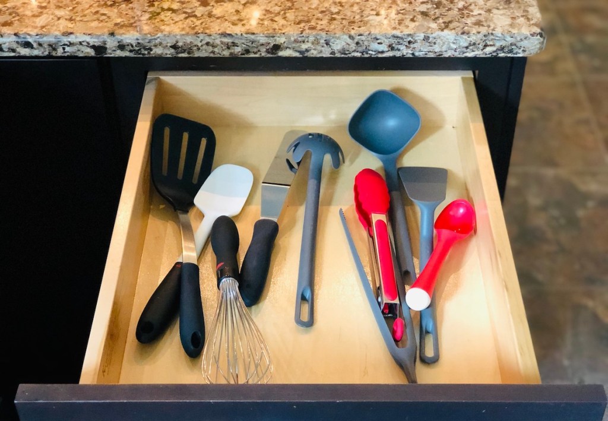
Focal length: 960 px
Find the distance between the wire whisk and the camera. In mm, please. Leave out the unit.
1027

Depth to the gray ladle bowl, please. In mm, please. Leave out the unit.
1236

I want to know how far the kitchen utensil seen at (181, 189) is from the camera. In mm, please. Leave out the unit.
1165

